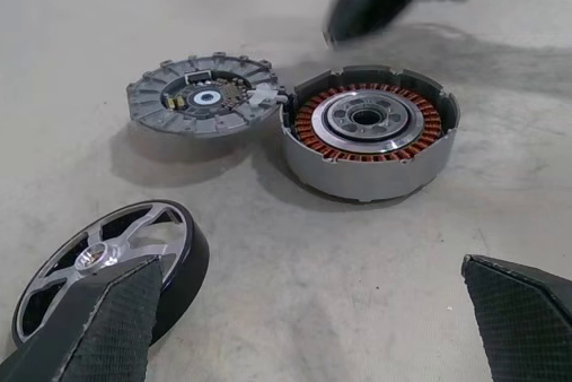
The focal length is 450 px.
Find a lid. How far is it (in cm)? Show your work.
Position in the image: (220, 94)
Opposite edges: (130, 106), (278, 86)
Size in the image = sqrt((278 - 130)^2 + (106 - 86)^2) = 149 px
Physical size: about 8.6 cm
Distance = focal length * physical size / size in the image = 450 * 8.6 / 149 = 26.0 cm
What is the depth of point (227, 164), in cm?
26.2
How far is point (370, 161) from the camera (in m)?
0.218
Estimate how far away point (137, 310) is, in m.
0.088
